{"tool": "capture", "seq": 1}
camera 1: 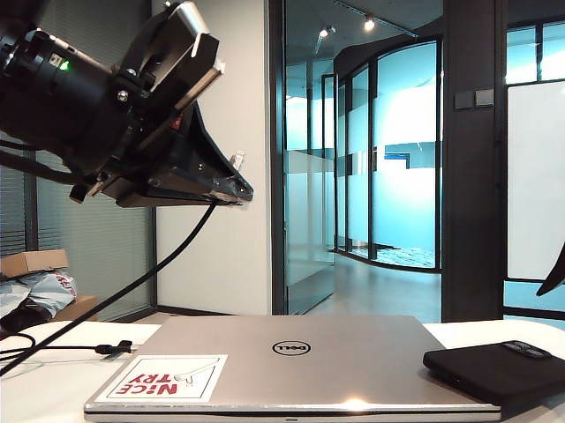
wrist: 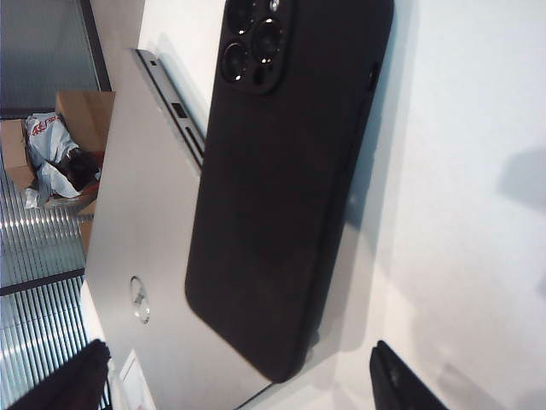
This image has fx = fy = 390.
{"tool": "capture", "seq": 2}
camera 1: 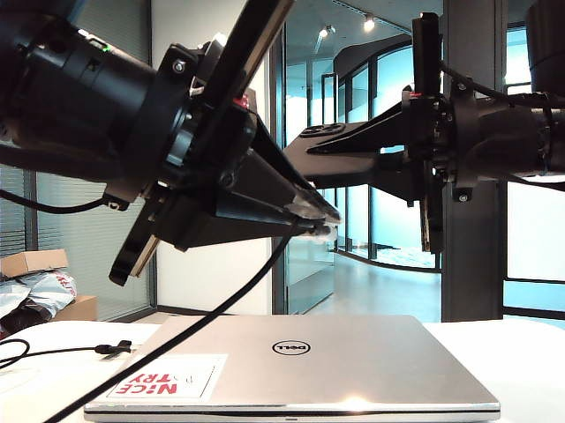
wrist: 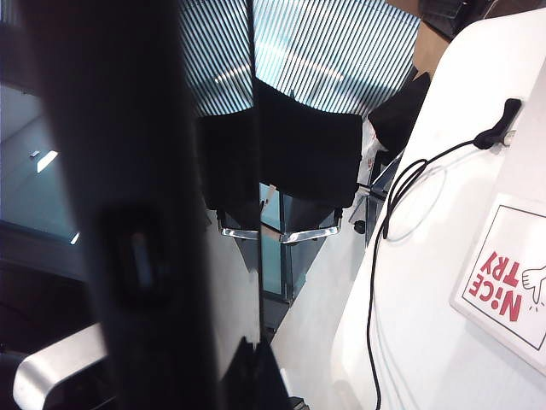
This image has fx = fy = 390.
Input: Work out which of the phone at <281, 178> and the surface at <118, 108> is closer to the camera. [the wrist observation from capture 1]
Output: phone at <281, 178>
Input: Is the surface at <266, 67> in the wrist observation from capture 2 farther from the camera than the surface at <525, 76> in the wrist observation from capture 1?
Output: Yes.
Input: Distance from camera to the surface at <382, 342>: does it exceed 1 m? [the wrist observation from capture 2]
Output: No.
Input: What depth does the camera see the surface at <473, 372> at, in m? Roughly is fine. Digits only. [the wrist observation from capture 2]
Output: 0.29
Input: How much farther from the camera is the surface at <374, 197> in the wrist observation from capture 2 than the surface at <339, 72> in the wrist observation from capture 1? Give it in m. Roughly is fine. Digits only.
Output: 1.61
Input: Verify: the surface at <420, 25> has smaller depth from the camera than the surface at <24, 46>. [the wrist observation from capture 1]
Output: Yes.
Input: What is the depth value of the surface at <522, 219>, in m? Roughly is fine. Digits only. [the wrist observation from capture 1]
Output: 0.11
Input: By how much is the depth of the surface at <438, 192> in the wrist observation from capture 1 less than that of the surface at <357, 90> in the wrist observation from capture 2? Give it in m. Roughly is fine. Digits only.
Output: 2.00
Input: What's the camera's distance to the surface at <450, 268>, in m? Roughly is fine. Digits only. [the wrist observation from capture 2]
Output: 0.35
